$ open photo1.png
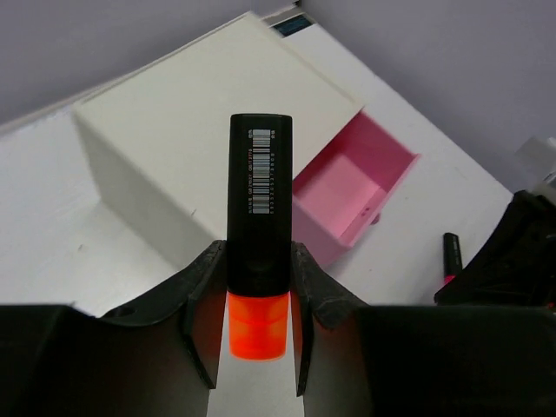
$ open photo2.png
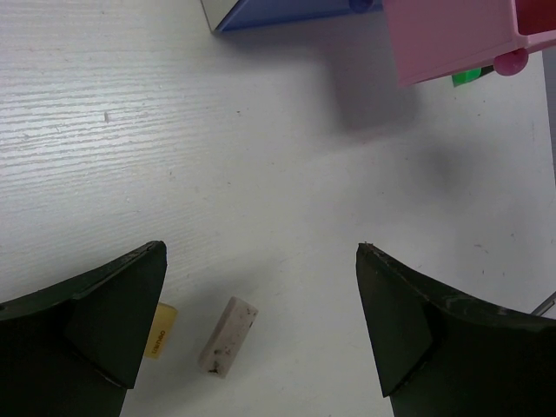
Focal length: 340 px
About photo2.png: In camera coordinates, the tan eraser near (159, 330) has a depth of 21.7 cm.
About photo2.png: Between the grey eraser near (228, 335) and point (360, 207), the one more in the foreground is the grey eraser near (228, 335).
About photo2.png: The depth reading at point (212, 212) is 24.6 cm.
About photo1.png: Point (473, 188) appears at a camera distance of 58.9 cm.
